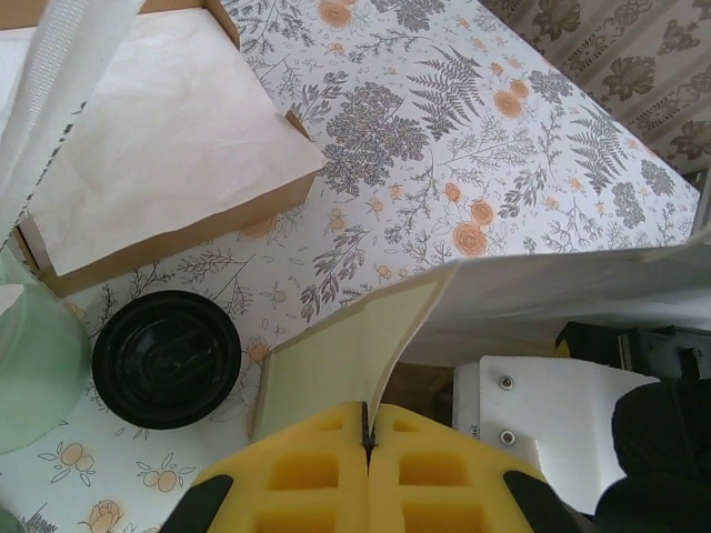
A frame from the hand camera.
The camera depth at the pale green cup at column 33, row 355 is 19.4 centimetres.
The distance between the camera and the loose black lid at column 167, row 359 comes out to 29.5 centimetres.
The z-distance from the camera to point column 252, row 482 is 6.2 centimetres.
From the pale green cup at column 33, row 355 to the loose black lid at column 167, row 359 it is 10.5 centimetres.
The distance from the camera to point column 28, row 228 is 26.8 centimetres.
